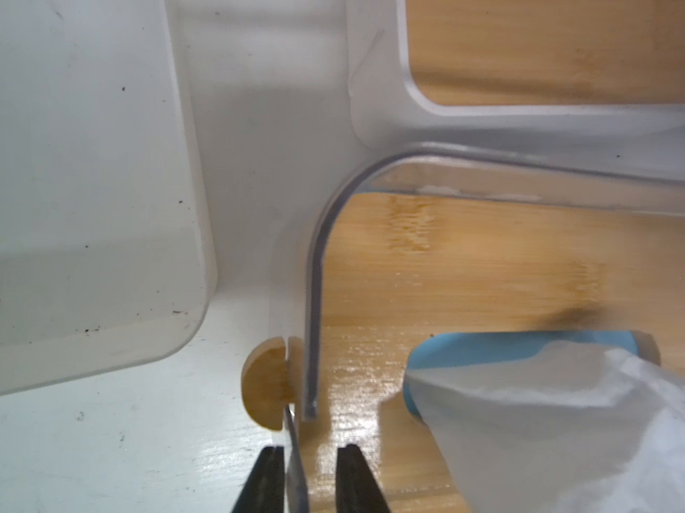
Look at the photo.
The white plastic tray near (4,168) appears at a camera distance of 5.4 inches.
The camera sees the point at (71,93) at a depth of 5.6 inches.
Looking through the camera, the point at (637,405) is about 4.6 inches away.
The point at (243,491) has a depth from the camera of 2.9 inches.
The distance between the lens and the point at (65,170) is 5.6 inches.
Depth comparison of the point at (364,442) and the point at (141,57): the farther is the point at (141,57).
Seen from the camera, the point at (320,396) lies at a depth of 4.2 inches.
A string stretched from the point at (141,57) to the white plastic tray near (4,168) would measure 2.8 inches.
